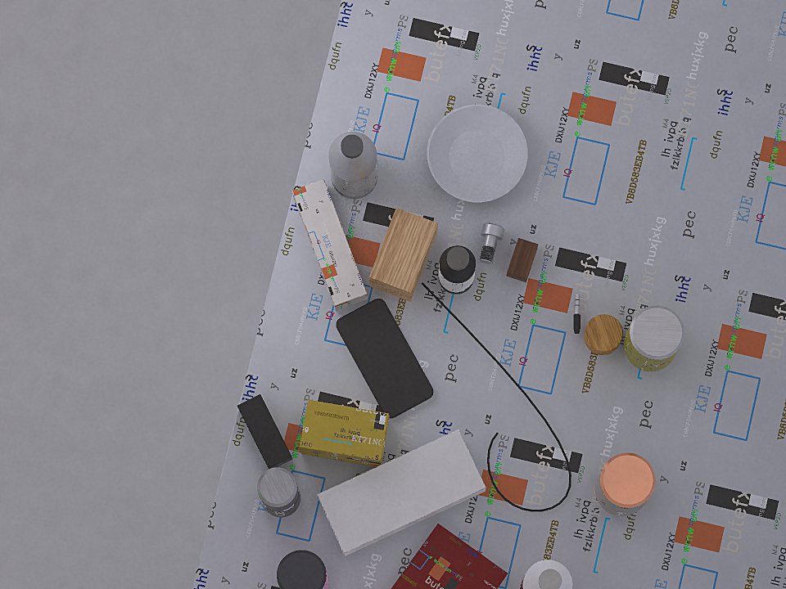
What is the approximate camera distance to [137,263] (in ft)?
15.272

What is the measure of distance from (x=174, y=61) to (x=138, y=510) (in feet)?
2.543

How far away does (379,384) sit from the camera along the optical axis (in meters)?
3.780

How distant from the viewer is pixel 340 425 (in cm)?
370.3

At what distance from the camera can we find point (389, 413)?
12.376ft

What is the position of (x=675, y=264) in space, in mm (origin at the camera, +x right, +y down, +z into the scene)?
(393, -42, 3818)

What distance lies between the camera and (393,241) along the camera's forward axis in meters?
3.756

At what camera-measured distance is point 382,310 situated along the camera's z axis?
3.799 metres

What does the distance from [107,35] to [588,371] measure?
4.363ft

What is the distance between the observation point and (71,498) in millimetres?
4581

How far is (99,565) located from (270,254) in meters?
0.598

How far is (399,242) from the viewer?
375.5 cm

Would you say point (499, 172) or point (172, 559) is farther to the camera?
point (172, 559)

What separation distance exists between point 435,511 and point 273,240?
1.054m

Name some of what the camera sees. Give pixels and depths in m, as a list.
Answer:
- plate [477, 153]: 3.845 m

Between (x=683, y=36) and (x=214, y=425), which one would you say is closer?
(x=683, y=36)

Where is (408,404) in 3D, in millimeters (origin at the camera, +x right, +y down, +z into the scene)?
(21, 151, 3775)
